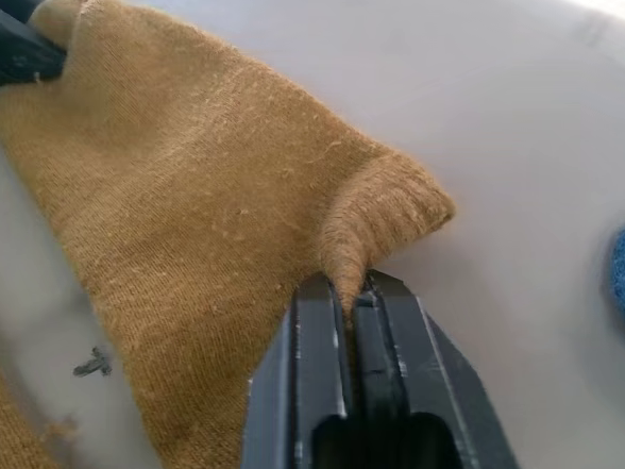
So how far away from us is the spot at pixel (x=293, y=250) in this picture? 101 mm.
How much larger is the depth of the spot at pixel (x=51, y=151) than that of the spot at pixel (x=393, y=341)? 58 mm.
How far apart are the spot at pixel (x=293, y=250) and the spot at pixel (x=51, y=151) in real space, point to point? 83 mm.
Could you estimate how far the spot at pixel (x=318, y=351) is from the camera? 64 mm.
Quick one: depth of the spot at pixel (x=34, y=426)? 88 mm.
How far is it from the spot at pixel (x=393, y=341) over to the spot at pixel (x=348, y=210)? 37 mm.
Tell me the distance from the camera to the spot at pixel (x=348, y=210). 95 mm.
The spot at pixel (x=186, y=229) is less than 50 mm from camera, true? No.
